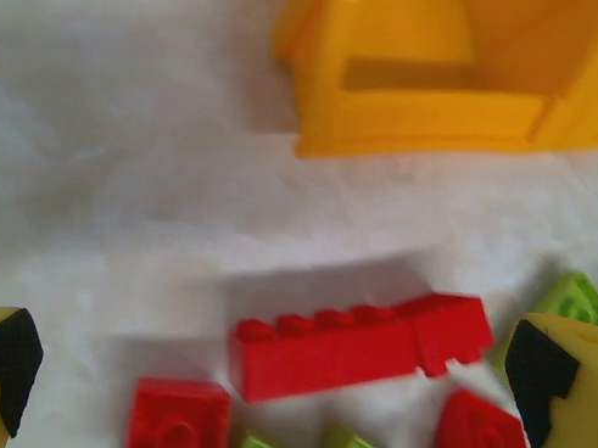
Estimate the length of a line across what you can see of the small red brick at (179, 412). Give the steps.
Physical span: about 3.3 cm
Edge pixels: (130, 412), (230, 412)
Span in pixels = 230 - 130 = 100 px
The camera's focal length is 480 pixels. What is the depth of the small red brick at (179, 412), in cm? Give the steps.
Depth = focal length * physical span / span in pixels = 480 * 3.3 / 100 = 15.8 cm
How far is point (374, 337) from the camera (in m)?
0.17
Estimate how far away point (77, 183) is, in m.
0.19
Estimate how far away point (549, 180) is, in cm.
24.6
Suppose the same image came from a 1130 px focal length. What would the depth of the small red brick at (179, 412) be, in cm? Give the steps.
Depth = focal length * physical span / span in pixels = 1130 * 3.3 / 100 = 37.3 cm
